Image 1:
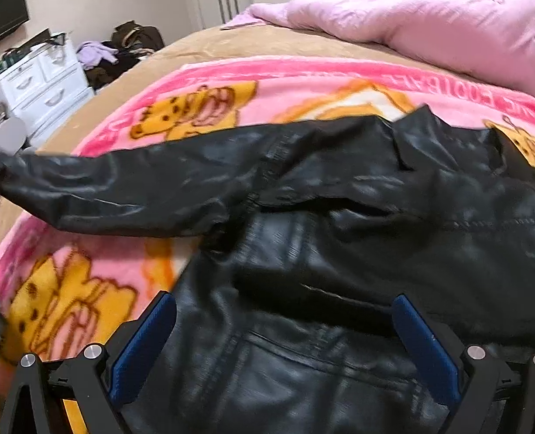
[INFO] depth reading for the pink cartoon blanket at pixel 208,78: 0.524 m
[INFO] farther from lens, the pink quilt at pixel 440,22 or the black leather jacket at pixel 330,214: The pink quilt
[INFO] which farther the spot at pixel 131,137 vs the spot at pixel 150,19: The spot at pixel 150,19
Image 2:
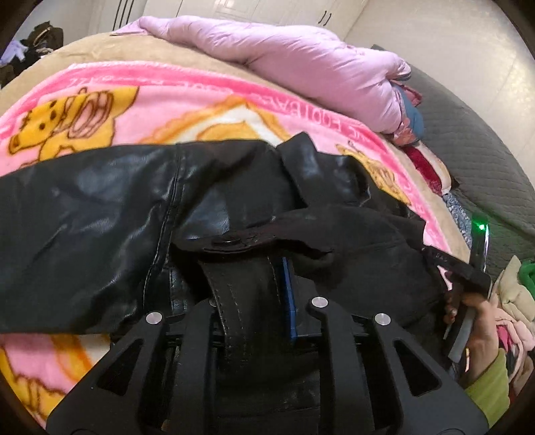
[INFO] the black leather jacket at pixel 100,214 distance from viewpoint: 0.116 m
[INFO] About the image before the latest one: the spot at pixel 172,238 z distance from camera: 0.245 m
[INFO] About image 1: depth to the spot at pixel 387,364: 0.136 m
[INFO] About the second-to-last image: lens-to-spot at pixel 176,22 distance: 2.367 m
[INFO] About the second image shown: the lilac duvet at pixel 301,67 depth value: 0.551 m
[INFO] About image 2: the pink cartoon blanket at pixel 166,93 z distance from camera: 0.264 m
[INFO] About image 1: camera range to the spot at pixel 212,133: 0.329 m
